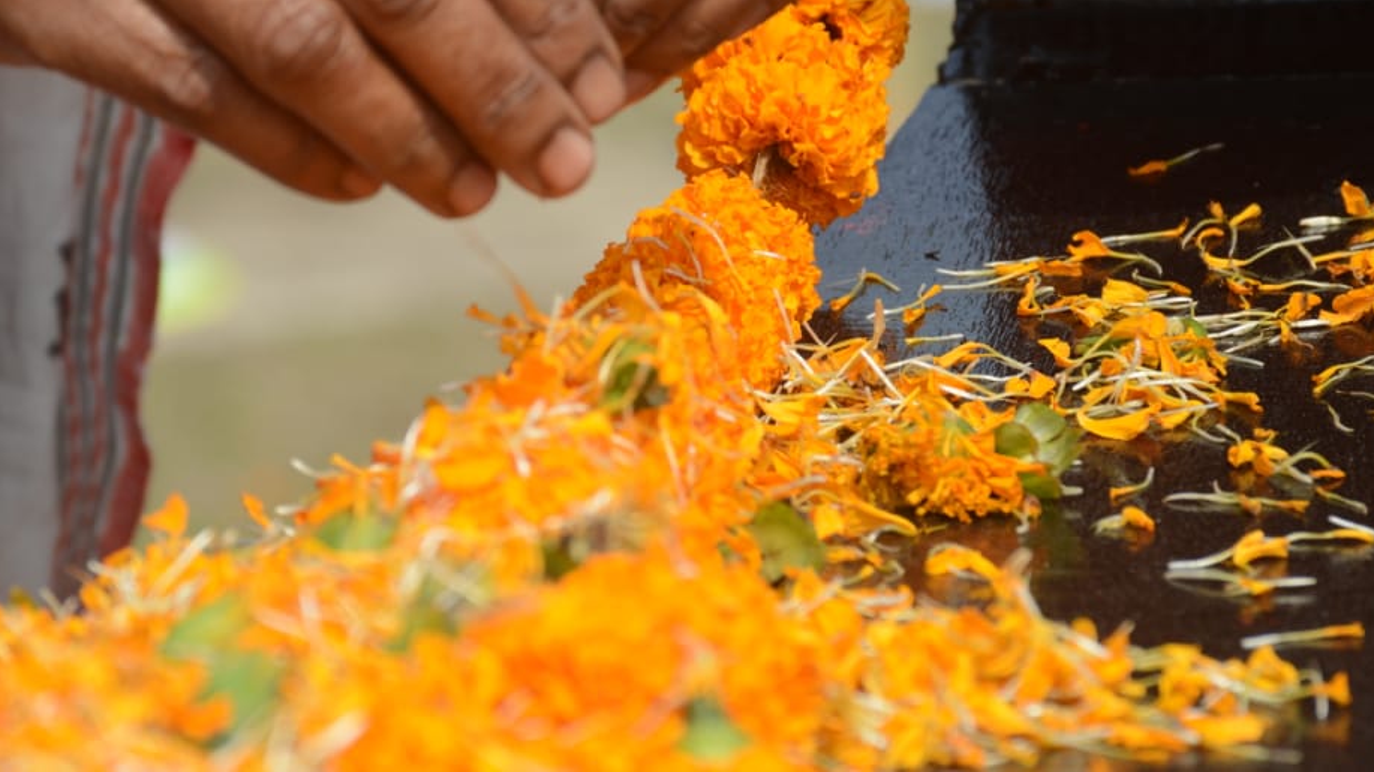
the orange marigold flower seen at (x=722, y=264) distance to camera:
0.669 meters
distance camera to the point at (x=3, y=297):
0.932 meters
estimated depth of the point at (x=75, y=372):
0.936 meters
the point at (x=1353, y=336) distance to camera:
0.684 meters
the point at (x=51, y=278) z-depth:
0.924 meters
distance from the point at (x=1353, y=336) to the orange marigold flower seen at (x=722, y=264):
0.143 meters
